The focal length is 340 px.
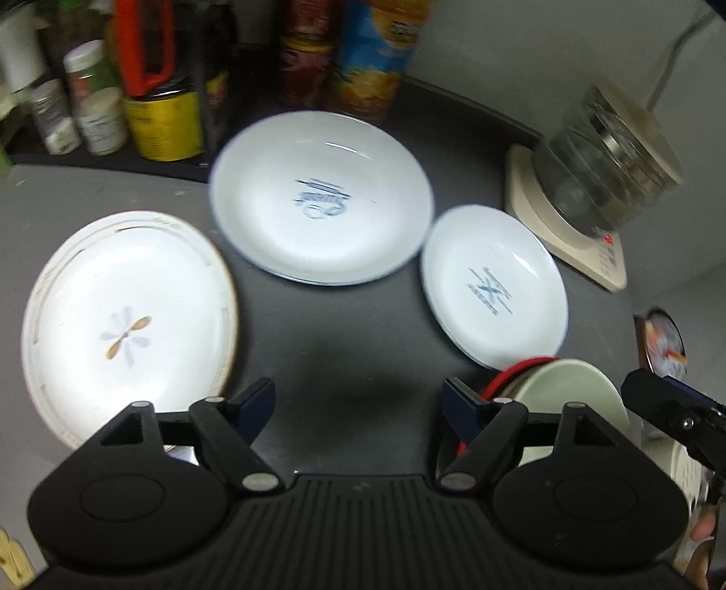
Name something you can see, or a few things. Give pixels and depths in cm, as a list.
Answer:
- dark grey tabletop (354, 345): 27.2 cm

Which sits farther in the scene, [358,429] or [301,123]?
[301,123]

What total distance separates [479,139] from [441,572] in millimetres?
482

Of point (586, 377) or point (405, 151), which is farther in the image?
point (405, 151)

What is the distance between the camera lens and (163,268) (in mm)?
241

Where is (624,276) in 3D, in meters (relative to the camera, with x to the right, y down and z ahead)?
(0.369, -0.036, 0.363)

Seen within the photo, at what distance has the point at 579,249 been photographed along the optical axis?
34.9 cm

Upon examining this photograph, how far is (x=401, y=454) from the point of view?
0.249 m

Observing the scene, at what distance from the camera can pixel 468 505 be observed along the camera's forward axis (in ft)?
0.167

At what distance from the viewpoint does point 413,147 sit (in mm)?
371

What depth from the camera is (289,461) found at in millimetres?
228

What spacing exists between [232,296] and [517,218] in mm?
301

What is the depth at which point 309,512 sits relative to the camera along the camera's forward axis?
50mm

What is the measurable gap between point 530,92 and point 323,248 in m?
0.344

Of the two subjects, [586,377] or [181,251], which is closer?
[586,377]

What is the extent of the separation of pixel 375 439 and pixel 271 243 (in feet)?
0.589

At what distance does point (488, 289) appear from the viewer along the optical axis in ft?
1.028

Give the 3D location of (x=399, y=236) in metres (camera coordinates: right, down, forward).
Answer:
(0.035, -0.058, 0.291)
